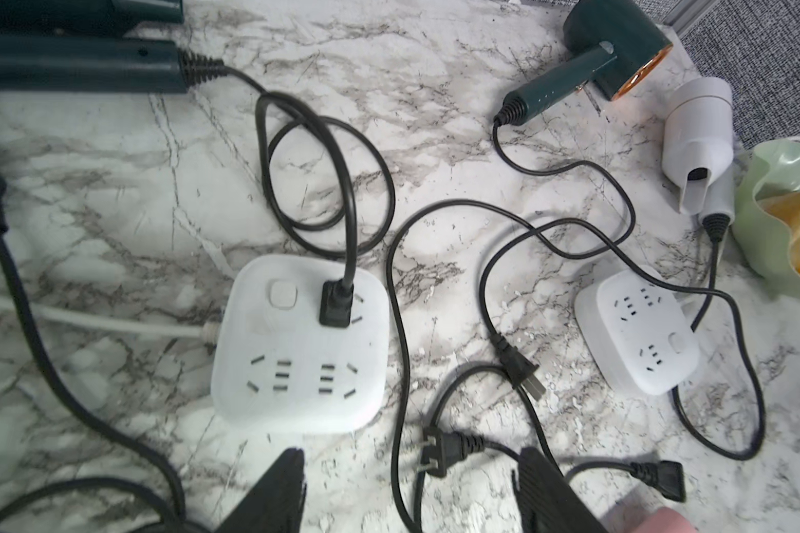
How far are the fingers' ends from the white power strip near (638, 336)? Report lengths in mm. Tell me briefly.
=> Roughly 273 mm.
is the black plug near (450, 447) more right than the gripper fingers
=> yes
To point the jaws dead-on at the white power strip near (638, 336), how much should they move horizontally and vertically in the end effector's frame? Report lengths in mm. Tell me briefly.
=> Move 195 mm to the right and 89 mm down.
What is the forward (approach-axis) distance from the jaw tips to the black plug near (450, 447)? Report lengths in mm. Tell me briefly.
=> Approx. 85 mm.
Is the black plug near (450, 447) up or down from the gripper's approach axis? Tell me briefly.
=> It's down in the gripper's frame.
